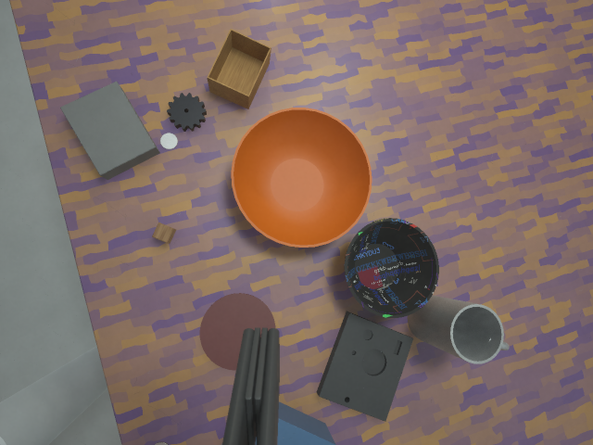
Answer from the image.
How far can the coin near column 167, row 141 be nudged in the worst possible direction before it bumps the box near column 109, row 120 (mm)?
7
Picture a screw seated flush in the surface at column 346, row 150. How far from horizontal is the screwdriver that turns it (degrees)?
32
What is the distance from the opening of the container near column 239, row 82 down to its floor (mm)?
39
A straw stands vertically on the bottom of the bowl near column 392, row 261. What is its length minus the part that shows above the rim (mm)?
56
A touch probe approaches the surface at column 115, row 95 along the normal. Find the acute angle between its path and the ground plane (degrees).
90
